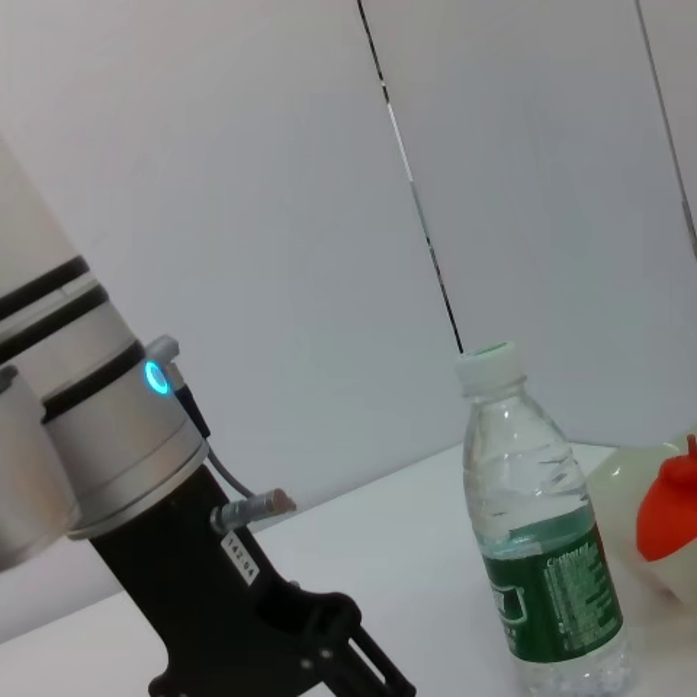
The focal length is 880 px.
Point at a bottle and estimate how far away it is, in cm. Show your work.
Location: (545, 558)
Edges: (477, 542), (593, 510)
Apparent size = √((593 − 477)² + (542 − 510)²) = 120 px
True size ≈ 5.8 cm
Distance from the camera = focal length × true size ÷ apparent size = 880 × 5.8 ÷ 120 = 42.5 cm
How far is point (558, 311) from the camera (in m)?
0.838
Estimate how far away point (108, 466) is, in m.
0.312
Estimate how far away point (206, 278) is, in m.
0.890
